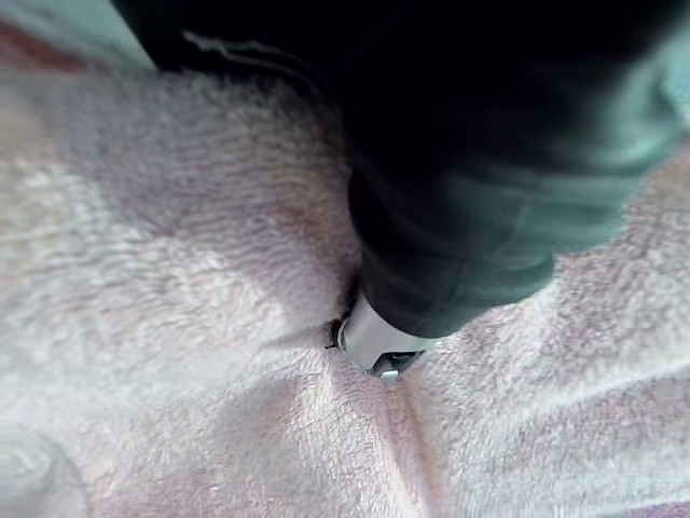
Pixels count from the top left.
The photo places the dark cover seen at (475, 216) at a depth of 7 cm.
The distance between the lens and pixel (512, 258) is 7 cm.
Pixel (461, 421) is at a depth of 11 cm.
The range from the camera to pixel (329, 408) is 12 cm.
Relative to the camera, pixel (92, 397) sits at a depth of 9 cm.
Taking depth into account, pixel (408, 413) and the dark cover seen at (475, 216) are 8 cm apart.
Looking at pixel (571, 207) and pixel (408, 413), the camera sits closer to pixel (571, 207).
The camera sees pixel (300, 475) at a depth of 12 cm.
